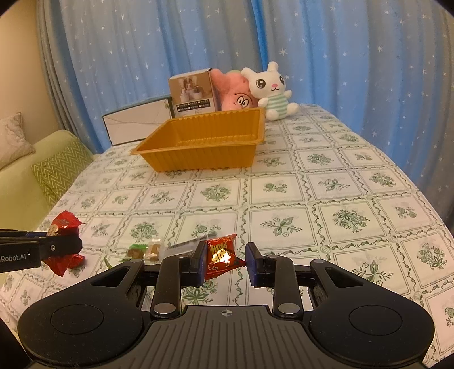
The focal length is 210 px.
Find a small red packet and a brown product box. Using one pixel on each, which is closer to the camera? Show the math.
Small red packet: pixel (221, 258), depth: about 13.3 cm
Brown product box: pixel (191, 90), depth: about 60.5 cm
Comparison: 13.3 < 60.5
Closer: small red packet
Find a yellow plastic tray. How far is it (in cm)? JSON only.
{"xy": [170, 150], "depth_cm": 38.6}
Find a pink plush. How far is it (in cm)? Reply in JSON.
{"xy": [232, 86], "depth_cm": 61.0}
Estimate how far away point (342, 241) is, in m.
0.232
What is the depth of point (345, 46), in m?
0.584
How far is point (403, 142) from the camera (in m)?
0.707
